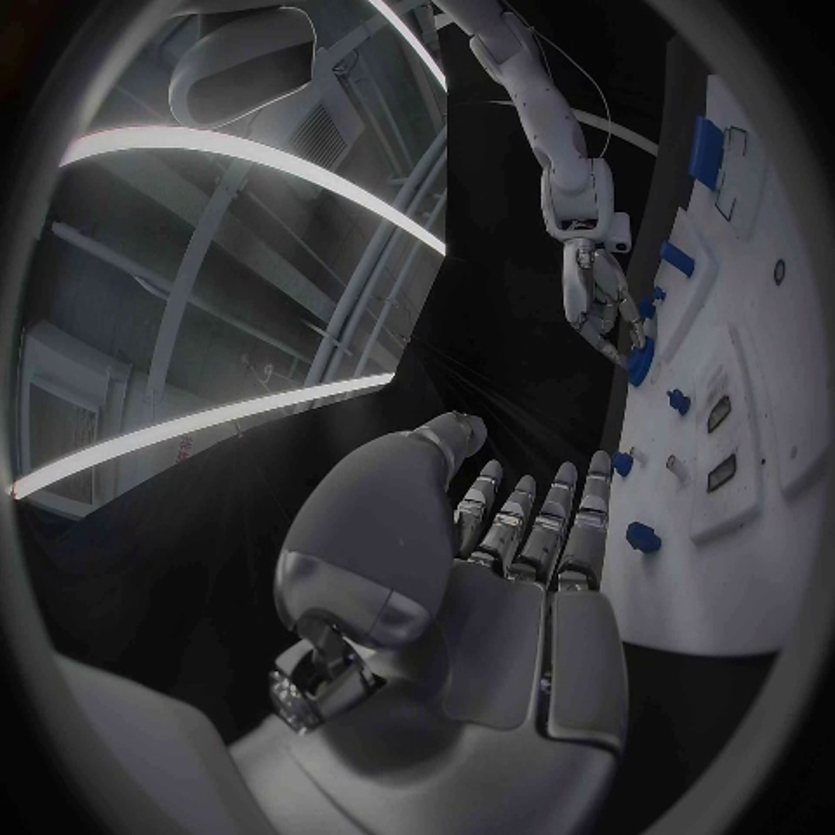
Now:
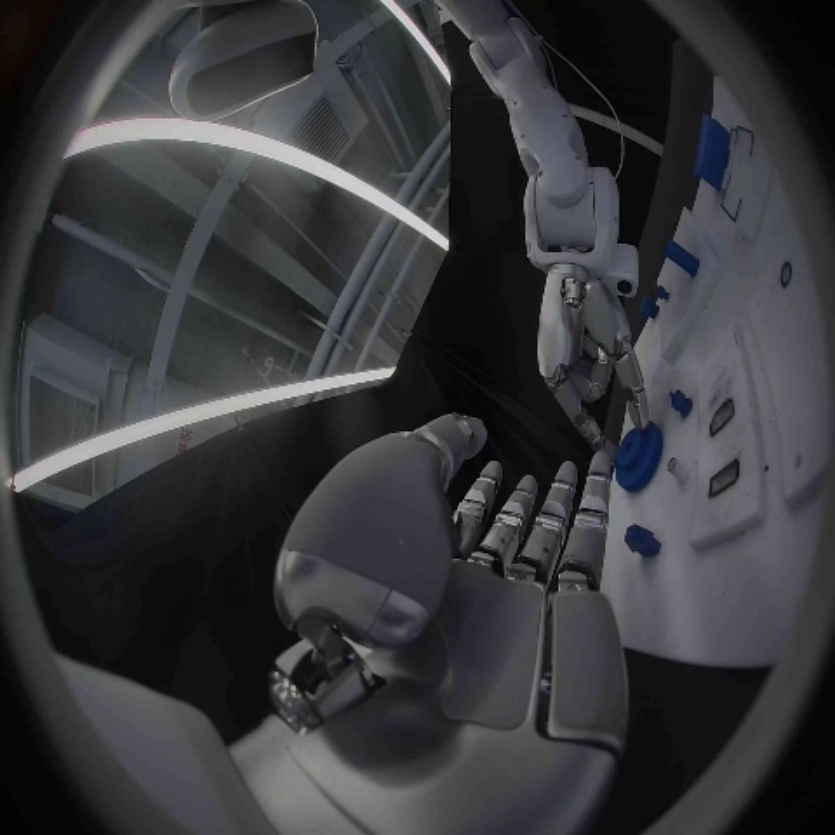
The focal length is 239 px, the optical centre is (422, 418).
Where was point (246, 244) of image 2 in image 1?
[244, 252]
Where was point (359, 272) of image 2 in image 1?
[357, 278]
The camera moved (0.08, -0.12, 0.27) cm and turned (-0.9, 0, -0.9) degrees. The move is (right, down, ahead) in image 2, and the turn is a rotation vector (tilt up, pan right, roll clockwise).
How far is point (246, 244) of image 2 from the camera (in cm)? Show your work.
In image 1: (244, 252)
Lens distortion: too large to triangulate
Estimated depth ≈ 143.8 cm
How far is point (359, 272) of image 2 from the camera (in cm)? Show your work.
In image 1: (357, 278)
Lens distortion: too large to triangulate
Estimated depth ≈ 228.3 cm
